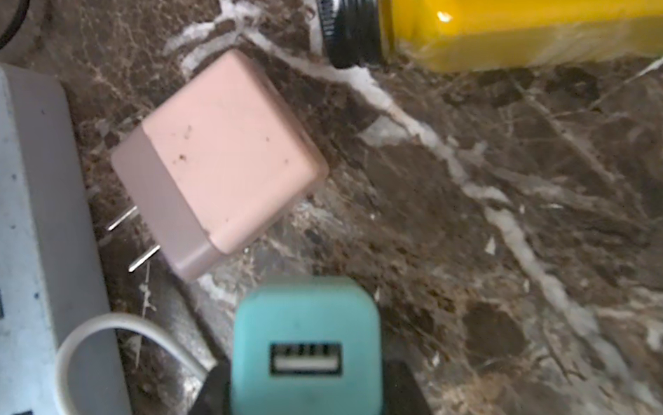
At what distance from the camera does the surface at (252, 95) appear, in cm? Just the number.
11.8
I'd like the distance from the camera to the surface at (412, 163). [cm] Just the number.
13.8
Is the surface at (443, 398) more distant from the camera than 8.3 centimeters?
Yes
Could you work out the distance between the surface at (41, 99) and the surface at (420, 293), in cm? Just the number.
12.8
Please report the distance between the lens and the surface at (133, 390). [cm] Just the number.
16.0
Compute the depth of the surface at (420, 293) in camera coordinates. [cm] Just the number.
14.1
